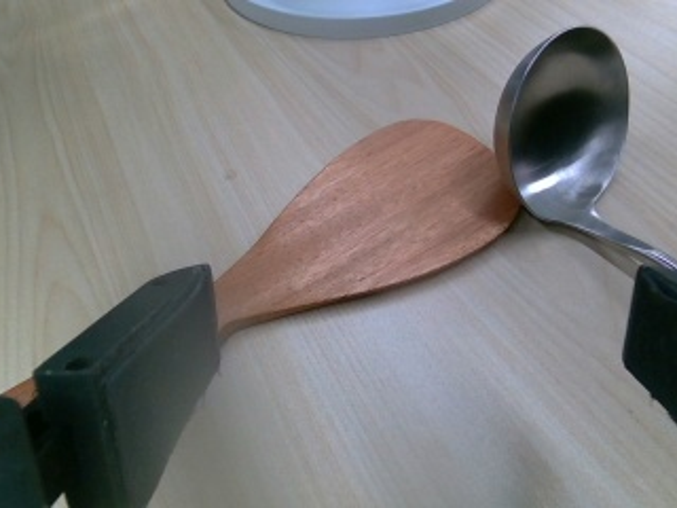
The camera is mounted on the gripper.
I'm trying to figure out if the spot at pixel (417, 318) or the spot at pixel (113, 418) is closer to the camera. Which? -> the spot at pixel (113, 418)
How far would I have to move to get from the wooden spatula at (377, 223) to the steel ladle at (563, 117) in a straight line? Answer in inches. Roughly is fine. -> roughly 3 inches
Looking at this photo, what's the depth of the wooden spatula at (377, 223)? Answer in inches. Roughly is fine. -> roughly 7 inches
